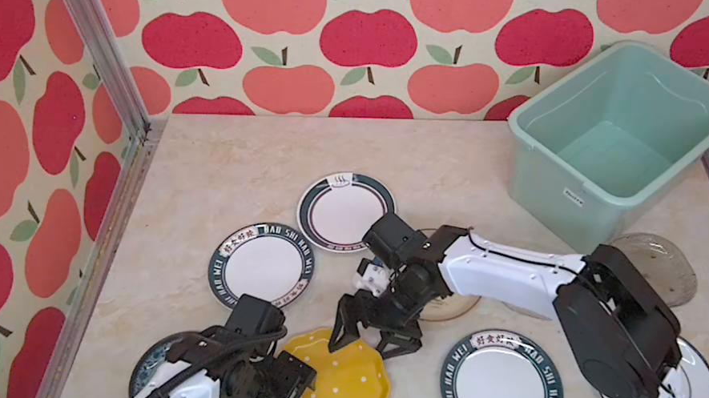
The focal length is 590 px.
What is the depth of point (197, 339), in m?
0.641
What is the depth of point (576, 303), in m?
0.544
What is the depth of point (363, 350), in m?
0.905
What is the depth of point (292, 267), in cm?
101.3
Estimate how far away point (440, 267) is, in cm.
70.2
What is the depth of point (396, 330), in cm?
82.6
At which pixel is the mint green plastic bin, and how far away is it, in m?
(582, 155), 1.192 m
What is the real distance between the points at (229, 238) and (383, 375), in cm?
37.0
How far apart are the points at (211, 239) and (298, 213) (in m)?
0.161
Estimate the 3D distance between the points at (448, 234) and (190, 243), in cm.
52.3
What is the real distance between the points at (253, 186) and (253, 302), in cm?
45.8
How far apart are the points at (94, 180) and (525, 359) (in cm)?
83.0
